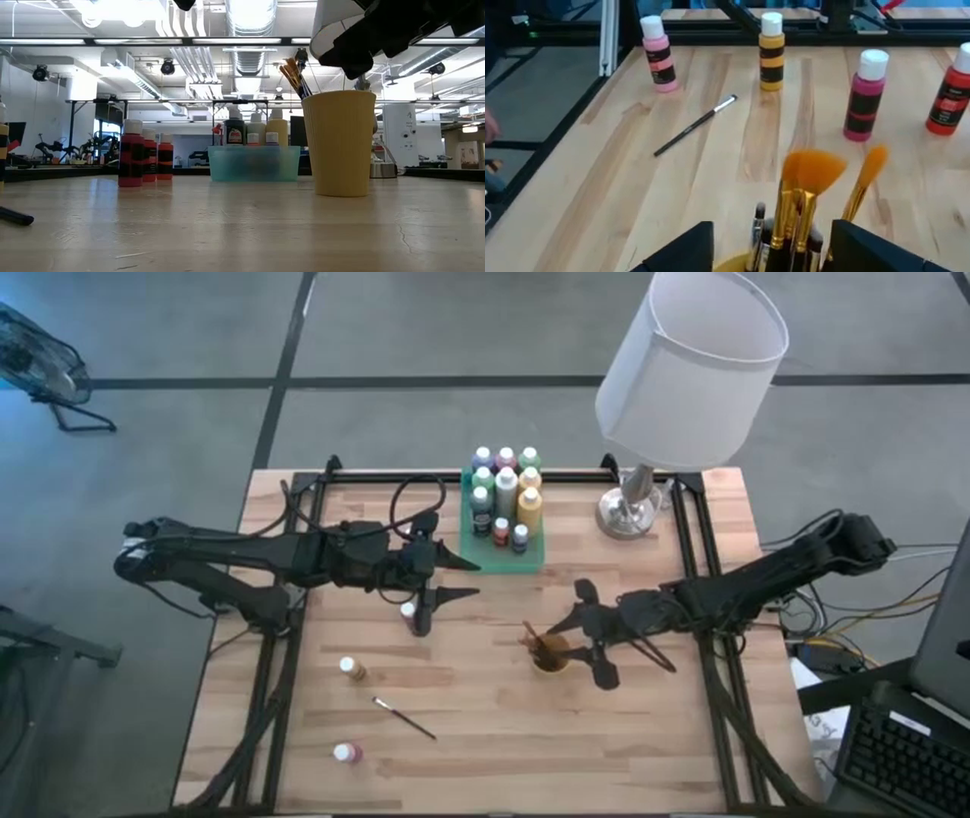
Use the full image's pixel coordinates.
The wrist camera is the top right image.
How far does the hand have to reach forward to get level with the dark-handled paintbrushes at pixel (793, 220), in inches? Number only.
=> 1.5
